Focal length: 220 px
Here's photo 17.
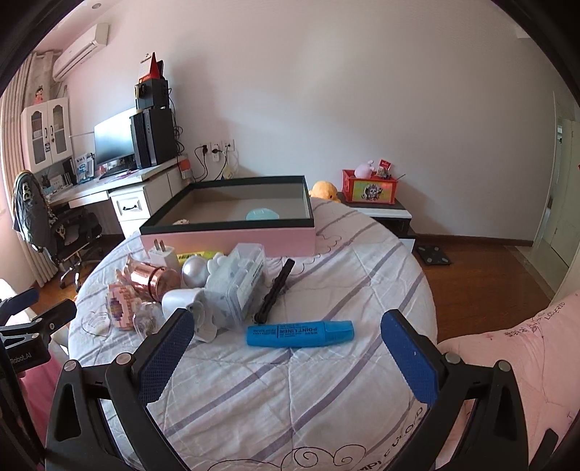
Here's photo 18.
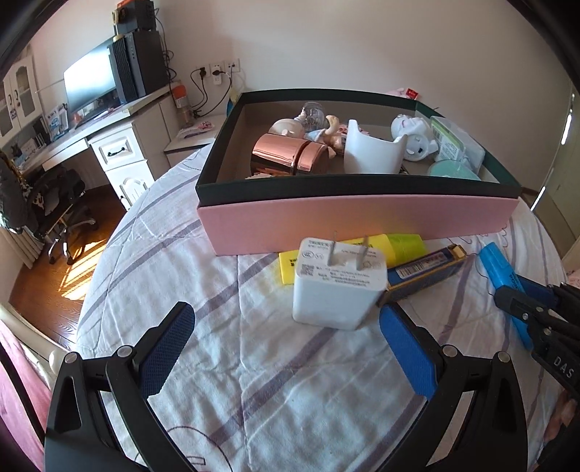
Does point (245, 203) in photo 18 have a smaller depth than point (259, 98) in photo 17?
yes
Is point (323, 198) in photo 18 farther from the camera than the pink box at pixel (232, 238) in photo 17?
no
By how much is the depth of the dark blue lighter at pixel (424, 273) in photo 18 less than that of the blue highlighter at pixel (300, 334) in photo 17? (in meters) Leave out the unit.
0.077
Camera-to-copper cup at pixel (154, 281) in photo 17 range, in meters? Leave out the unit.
0.230
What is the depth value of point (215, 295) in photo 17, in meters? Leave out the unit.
0.195
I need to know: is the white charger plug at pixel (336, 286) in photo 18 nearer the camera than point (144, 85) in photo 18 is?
yes
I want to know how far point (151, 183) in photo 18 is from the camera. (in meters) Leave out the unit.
0.889
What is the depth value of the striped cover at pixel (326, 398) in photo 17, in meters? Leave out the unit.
0.149
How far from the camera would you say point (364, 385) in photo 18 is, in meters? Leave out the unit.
0.093
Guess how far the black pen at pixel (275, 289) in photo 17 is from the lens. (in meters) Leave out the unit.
0.249
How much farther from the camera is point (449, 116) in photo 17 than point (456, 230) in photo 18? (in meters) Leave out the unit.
0.950
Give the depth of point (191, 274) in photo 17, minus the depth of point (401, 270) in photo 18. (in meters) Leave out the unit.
0.131
